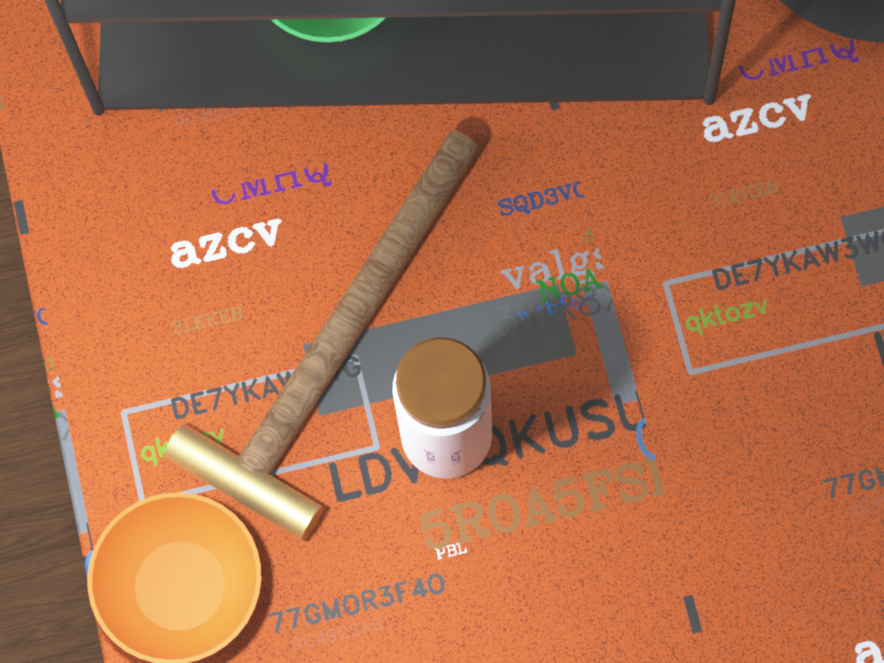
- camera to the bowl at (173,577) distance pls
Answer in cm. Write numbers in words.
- One hundred sixty-eight centimetres.
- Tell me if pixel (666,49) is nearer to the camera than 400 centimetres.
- Yes.
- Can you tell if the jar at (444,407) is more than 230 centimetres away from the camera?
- No.
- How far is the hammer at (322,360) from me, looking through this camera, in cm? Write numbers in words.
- One hundred seventy centimetres.
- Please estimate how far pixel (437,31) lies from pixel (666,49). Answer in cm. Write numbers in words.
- Sixteen centimetres.
